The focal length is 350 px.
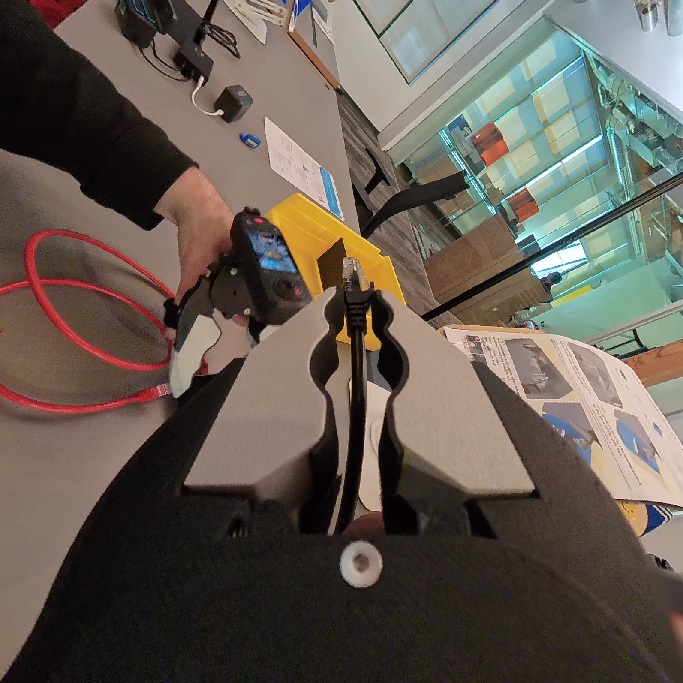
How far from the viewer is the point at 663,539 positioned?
10.344ft

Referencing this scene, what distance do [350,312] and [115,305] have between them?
337 mm

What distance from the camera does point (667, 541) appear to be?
3132 millimetres

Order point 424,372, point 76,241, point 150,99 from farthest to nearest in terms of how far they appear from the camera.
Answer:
point 150,99 > point 76,241 > point 424,372

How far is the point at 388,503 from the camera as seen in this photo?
334 mm

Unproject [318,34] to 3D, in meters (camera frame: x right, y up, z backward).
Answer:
(-0.115, 1.641, -1.772)

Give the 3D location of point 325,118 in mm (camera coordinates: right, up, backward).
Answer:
(-59, 911, -1363)

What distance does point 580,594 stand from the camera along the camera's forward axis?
4.7 centimetres

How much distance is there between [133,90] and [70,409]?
0.589 m

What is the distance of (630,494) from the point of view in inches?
16.84

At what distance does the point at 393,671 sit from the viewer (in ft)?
0.137

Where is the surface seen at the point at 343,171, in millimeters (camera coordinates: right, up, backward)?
(12, 633, -1248)

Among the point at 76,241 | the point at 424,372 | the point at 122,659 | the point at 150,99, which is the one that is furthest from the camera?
the point at 150,99

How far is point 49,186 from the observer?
37.8 centimetres

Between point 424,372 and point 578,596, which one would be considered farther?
point 424,372

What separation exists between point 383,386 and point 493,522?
2.161 ft

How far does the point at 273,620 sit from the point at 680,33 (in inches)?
185.17

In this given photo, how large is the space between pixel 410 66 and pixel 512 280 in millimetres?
3352

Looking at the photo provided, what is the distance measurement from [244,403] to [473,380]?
57 millimetres

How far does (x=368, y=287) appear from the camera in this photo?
149 mm

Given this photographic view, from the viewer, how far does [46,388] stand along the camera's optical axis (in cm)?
30.5

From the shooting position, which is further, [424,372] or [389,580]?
[424,372]

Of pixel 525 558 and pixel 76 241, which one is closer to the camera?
pixel 525 558
